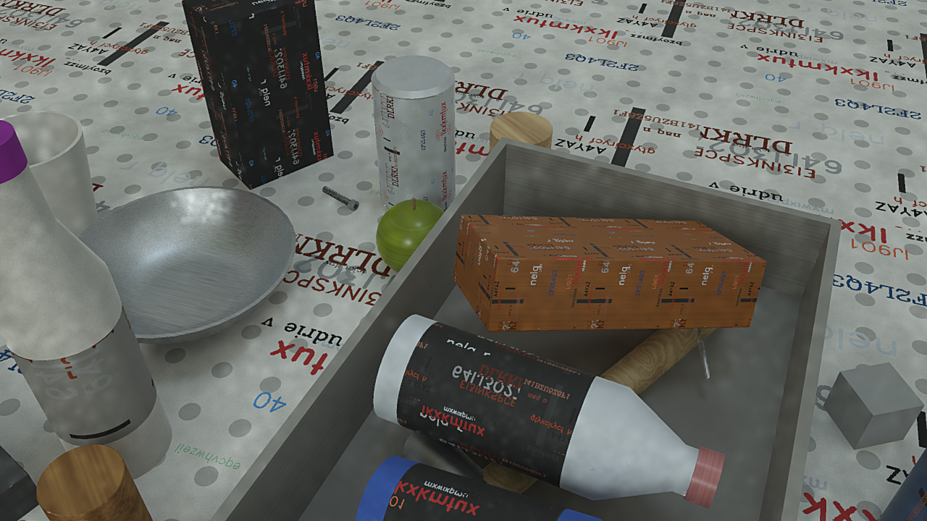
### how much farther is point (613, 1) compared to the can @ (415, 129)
About 40 cm further away.

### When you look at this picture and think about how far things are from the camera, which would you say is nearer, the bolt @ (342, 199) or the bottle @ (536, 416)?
It's the bottle.

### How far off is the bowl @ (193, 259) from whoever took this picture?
Approximately 63 cm.

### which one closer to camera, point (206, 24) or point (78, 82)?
Looks like point (206, 24).

